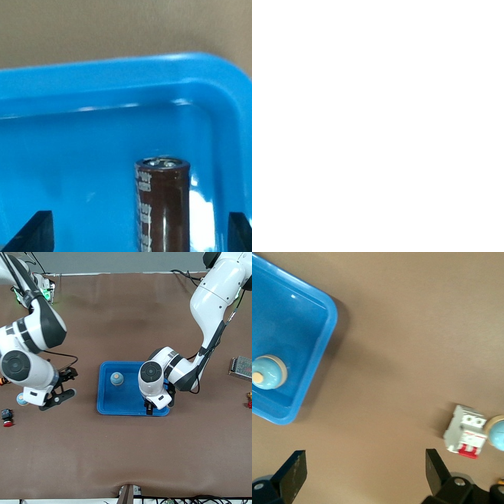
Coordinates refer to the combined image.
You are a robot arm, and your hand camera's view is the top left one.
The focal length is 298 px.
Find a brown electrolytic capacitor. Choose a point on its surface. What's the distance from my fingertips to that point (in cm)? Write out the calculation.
Where the fingertips would meet: pixel (140, 227), depth ≈ 16.4 cm
Brown electrolytic capacitor: pixel (162, 231), depth ≈ 14.9 cm
Ahead = object depth − fingertip depth = 14.9 − 16.4 = -1.5 cm
Right of the fingertips ≈ 1.2 cm
Down from the fingertips ≈ -0.4 cm
Total distance = √(ahead² + right² + down²) = √((-1.5)² + 1.2² + (-0.4)²) = 2.0 cm
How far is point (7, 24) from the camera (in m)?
0.171
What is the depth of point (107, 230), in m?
0.176
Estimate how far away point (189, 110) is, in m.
0.171
